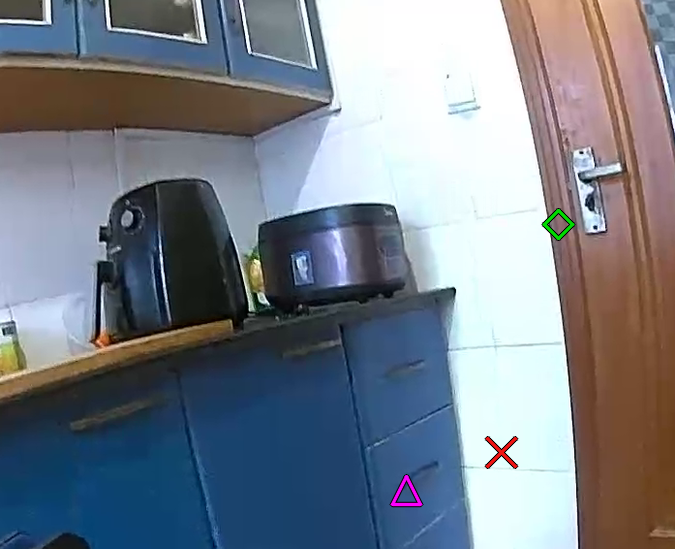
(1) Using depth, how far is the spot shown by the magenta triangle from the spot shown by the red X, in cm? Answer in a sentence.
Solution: The direct distance between the spot shown by the magenta triangle and the spot shown by the red X works out to 30.2 cm.
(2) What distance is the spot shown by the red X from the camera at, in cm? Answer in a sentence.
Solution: The spot shown by the red X appears at a camera distance of 134.6 cm.
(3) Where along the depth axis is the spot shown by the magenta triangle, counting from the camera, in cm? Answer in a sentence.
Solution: The spot shown by the magenta triangle sits 118.2 cm from the camera.
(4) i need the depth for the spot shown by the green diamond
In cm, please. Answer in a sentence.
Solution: The spot shown by the green diamond sits 121.1 cm from the camera.
